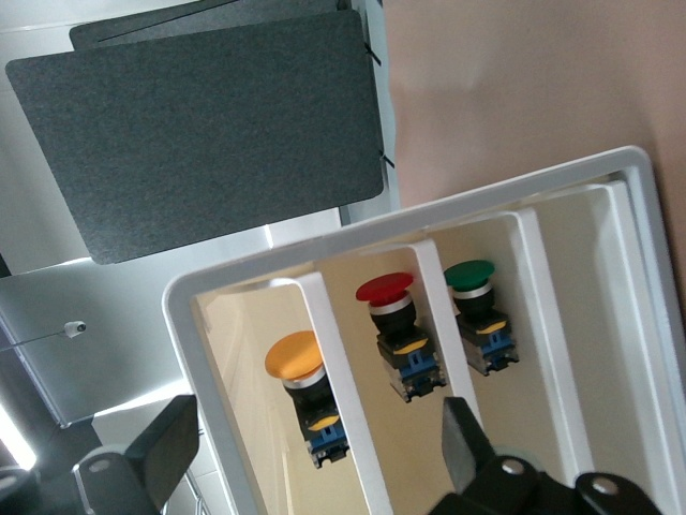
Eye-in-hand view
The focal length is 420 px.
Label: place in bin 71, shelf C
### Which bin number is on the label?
Bin 71.

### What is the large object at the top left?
It is a dark grey panel with rounded corners.

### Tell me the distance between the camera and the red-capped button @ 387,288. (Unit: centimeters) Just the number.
26.3

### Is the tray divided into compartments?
Yes, it is.

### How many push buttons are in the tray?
There are three push buttons in the tray.

